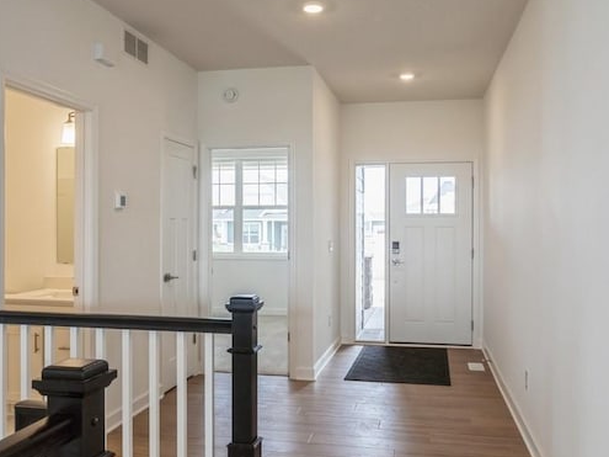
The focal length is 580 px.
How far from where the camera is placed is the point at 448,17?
3.88m

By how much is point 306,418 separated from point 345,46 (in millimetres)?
2767

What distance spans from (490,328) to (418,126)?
2.31m

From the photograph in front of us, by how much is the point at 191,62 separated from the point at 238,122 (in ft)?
2.10

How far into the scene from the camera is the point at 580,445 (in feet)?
7.90

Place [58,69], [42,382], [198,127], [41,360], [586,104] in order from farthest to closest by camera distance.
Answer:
[198,127], [41,360], [58,69], [586,104], [42,382]

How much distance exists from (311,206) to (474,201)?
2249mm

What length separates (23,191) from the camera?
449cm

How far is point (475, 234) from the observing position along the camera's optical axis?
6400 millimetres

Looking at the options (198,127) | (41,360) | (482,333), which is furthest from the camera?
(482,333)

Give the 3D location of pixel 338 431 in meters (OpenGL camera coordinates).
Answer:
(0.22, -1.31, -3.73)

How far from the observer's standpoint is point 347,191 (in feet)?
21.6

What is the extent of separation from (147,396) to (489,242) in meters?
3.56

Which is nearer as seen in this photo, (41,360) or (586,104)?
(586,104)

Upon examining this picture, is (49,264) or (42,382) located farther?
(49,264)

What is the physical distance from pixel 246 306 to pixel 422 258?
4.50 meters

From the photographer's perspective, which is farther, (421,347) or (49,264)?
(421,347)

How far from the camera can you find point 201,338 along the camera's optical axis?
532cm

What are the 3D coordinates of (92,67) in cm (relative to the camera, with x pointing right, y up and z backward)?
(-130, 99, -358)

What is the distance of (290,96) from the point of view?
507 cm

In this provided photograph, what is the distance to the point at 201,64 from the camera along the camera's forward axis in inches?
197

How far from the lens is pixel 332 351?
19.8 feet

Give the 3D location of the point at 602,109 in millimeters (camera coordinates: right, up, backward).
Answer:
(1096, 439, -2144)
